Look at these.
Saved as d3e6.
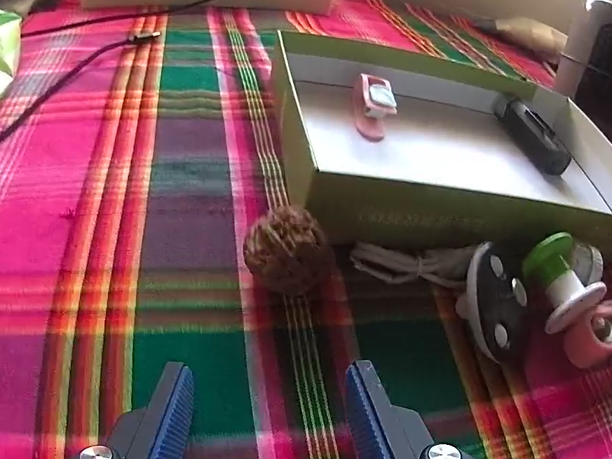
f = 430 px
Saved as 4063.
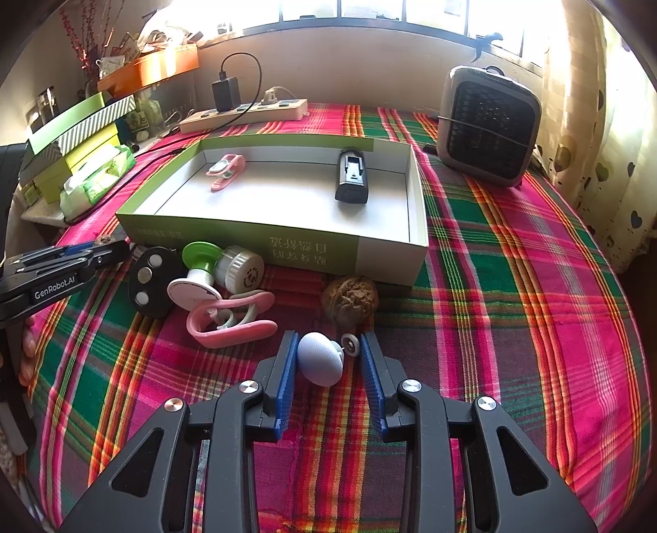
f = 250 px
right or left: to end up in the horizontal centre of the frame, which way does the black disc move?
right
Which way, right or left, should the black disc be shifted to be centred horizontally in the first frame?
left
